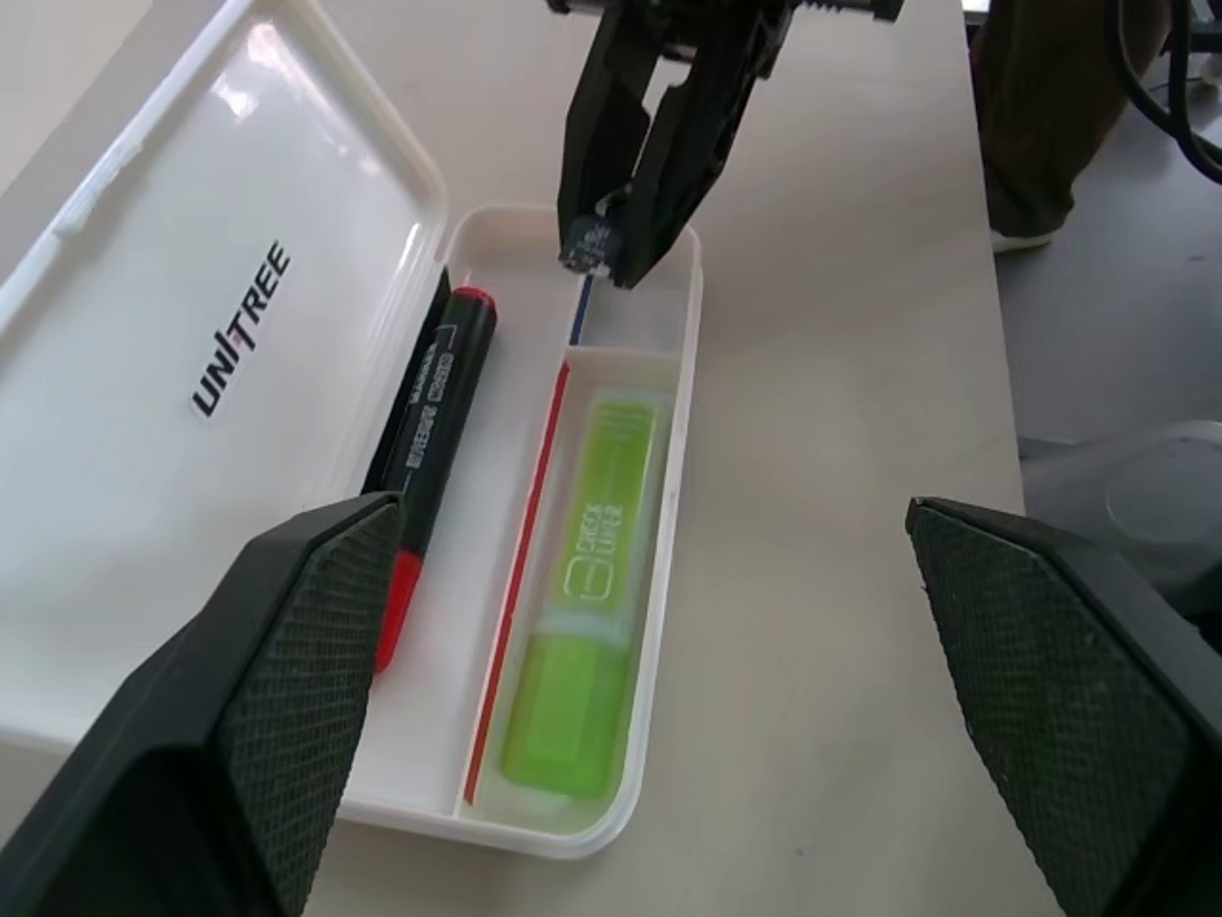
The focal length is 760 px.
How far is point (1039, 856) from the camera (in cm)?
7.3
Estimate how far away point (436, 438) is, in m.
0.214
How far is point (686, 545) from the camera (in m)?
0.202
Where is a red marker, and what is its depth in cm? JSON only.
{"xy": [443, 390], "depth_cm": 22.0}
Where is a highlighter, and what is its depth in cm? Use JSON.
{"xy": [566, 715], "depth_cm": 18.2}
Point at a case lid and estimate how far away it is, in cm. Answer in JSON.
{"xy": [214, 314], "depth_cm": 17.2}
